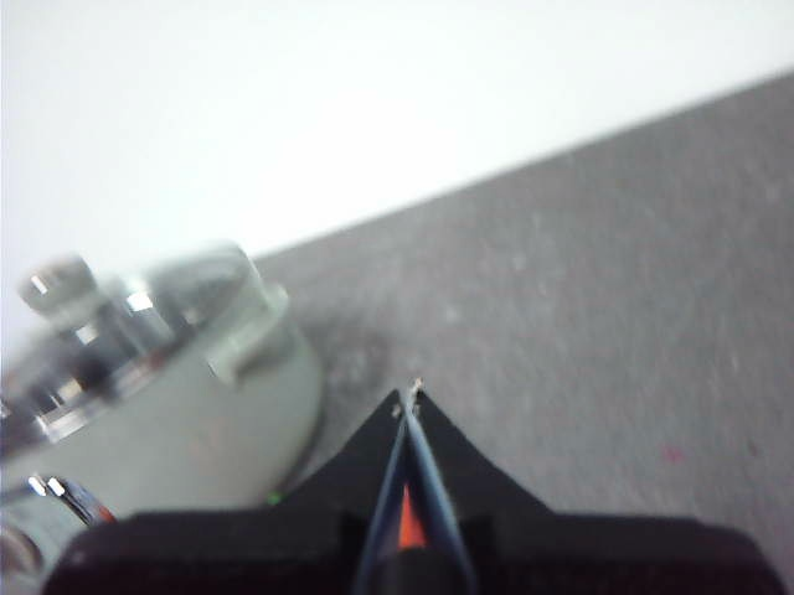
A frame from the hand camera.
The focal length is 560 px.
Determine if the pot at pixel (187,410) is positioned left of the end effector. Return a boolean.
true
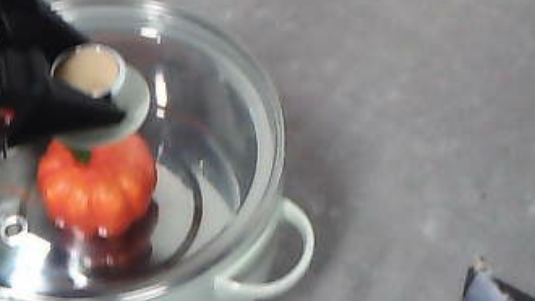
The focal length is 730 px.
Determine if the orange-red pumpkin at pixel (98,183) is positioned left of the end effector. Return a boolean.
true
